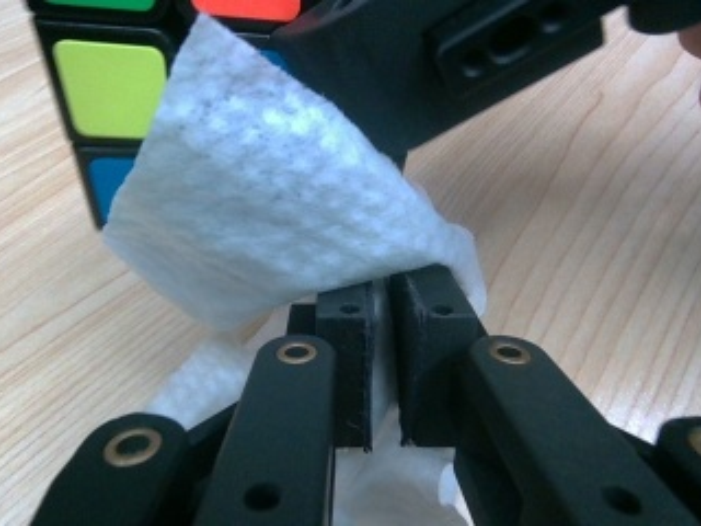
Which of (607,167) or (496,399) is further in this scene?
(607,167)

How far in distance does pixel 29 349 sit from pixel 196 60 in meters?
0.128

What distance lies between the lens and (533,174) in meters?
0.194

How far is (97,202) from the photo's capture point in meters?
0.080

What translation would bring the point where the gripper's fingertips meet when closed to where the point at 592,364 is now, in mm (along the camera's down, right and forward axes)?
(23, 68, 33)

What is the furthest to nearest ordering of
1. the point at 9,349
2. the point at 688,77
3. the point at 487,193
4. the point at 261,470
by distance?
the point at 688,77 > the point at 487,193 > the point at 9,349 > the point at 261,470

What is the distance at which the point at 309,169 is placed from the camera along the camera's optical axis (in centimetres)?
7.0

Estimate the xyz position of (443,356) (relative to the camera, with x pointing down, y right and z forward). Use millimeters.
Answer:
(15, 15, 76)

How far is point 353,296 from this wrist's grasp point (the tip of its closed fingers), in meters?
0.032

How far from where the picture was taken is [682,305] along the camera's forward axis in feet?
0.527

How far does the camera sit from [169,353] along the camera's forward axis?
142mm

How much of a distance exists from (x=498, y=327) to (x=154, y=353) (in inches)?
4.21

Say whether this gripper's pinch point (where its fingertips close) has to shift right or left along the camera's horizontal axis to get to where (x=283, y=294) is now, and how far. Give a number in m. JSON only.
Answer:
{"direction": "left", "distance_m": 0.017}

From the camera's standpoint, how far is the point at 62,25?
61mm

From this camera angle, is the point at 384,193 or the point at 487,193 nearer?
the point at 384,193

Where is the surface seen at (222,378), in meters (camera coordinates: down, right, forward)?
(0.029, -0.033, 0.120)

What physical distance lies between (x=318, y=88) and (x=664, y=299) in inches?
5.86

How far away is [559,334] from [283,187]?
4.55 inches

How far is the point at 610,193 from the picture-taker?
0.624 feet

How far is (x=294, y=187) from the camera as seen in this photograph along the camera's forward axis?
0.072 m

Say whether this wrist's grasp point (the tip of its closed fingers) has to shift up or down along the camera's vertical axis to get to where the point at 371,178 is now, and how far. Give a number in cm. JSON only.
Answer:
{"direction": "up", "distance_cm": 2.1}

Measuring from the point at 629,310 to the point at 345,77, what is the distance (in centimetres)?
13.8

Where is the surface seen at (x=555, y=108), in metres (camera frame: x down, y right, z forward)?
(-0.071, 0.094, 0.221)

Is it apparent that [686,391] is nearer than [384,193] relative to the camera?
No

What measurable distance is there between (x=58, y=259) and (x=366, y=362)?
0.134m

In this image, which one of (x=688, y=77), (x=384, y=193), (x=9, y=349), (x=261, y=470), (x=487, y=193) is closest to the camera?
(x=261, y=470)

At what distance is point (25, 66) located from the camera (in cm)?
22.6
